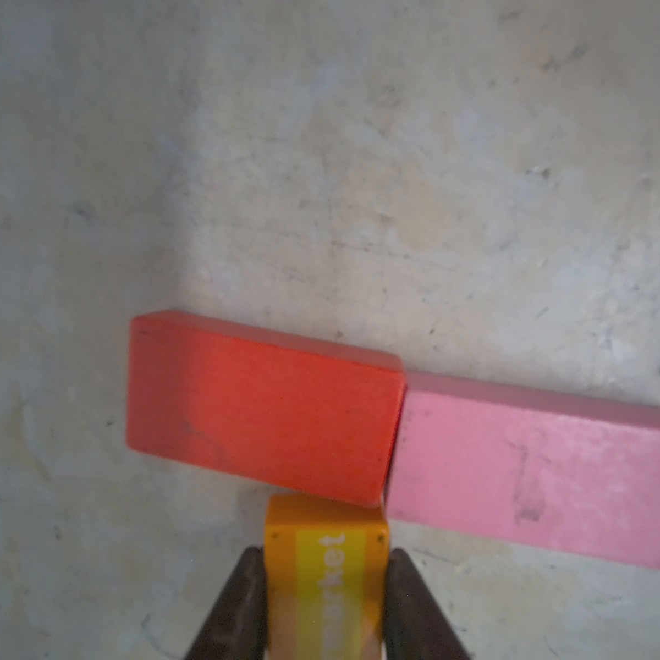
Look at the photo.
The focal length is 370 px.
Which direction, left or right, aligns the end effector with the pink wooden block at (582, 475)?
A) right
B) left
A
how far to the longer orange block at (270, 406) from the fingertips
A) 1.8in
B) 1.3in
A
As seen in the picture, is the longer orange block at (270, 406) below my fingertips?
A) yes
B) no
B
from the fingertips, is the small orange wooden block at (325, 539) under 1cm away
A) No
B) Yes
A
